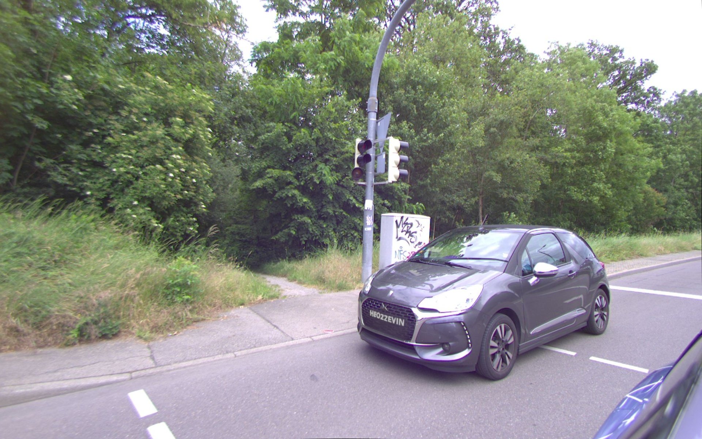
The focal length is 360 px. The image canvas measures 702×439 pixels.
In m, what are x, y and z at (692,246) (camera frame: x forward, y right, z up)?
(18.68, 17.82, -1.56)

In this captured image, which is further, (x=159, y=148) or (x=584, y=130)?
(x=584, y=130)

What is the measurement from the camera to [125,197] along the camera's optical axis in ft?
23.4

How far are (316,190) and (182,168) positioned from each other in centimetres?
516

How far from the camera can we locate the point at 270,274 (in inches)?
429

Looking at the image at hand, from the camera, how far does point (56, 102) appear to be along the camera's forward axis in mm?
6886

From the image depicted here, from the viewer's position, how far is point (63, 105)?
6.57 meters

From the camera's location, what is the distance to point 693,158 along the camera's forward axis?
33426 mm

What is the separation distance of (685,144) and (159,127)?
42.5 metres

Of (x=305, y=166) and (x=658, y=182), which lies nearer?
(x=305, y=166)

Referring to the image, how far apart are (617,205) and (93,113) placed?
3009 cm

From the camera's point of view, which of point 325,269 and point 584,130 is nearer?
point 325,269

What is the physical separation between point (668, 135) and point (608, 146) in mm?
17508

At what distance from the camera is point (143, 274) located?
5.08m

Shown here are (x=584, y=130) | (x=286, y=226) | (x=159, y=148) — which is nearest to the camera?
(x=159, y=148)

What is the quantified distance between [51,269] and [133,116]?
3.91m

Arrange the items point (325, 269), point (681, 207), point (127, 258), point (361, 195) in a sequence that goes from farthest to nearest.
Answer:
point (681, 207), point (361, 195), point (325, 269), point (127, 258)

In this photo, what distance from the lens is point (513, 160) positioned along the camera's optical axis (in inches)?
665

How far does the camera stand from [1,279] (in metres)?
4.20

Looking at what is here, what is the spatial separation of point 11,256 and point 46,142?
3.94m

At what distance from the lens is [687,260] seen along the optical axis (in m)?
13.9

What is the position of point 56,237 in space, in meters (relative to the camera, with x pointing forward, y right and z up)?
(5.04, -4.03, -0.30)

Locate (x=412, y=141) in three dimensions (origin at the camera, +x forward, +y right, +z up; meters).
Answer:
(12.92, 2.35, 2.55)
